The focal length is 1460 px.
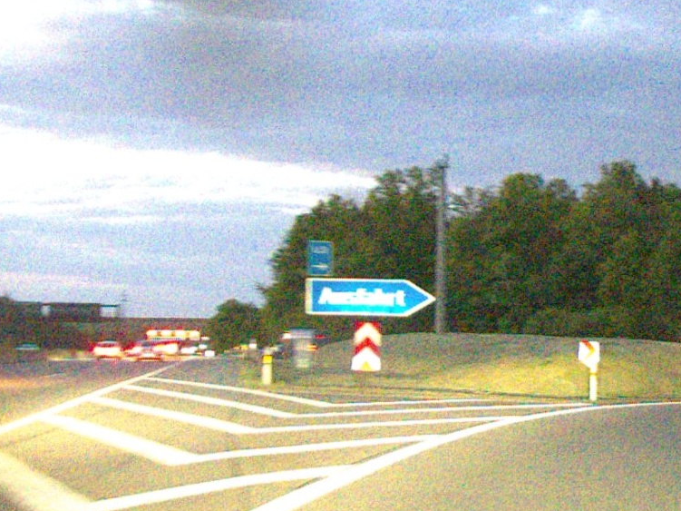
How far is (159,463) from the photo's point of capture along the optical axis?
16529 millimetres

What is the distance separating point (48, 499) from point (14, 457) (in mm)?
4620

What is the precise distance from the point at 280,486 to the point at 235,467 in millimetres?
1874

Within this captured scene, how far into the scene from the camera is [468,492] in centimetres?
1435

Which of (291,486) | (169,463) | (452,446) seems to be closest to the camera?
(291,486)

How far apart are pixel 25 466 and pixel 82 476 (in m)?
1.37

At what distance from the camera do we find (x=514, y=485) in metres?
15.3

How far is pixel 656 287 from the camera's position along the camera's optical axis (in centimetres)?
7299

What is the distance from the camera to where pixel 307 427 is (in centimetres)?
2293

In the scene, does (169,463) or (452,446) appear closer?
(169,463)

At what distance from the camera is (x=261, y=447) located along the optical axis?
19.0 metres

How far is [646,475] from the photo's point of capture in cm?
1722

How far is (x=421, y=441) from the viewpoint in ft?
67.8

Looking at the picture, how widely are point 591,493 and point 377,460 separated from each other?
3.32 m

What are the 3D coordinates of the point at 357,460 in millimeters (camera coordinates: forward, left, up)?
(17146, -193, -2280)

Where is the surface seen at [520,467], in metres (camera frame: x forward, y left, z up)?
(17.49, -2.17, -2.44)

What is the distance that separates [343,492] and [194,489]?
1378 mm

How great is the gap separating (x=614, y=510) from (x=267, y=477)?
3600 mm

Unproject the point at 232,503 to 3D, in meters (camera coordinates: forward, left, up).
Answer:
(12.92, 0.94, -2.06)

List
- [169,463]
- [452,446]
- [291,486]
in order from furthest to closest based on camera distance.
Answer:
[452,446]
[169,463]
[291,486]

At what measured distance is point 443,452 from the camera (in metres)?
19.1
